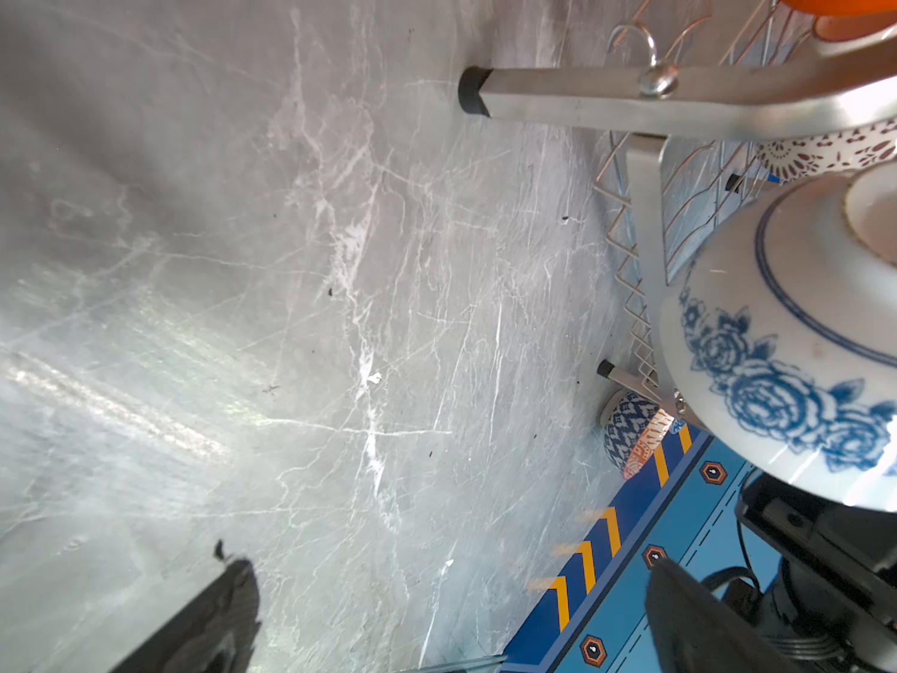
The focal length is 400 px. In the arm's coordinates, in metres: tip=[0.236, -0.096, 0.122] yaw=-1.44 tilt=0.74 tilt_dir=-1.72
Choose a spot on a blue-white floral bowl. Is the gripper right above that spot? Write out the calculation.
Blue-white floral bowl: pixel (851, 326)
Spot straight below the gripper: (263, 353)
Error right in the image ≈ 0.110 m
Error up in the image ≈ 0.039 m
Image right, in the arm's axes = (cos(yaw), sin(yaw)) = (cos(-1.44), sin(-1.44)) = (0.130, -0.991)
Image up, in the arm's axes = (-sin(yaw), cos(yaw)) = (0.991, 0.130)
Move = error right × image right + error up × image up = 0.110 × (0.130, -0.991) + 0.039 × (0.991, 0.130) = (0.053, -0.104) m
Goal = tip + move = (0.236, -0.096) + (0.053, -0.104) = (0.289, -0.200) m
Length of the move = √(0.053² + (-0.104)²) = 0.117 m
Lined up (within 0.02 m)? 0.117 ≥ 0.02, so no
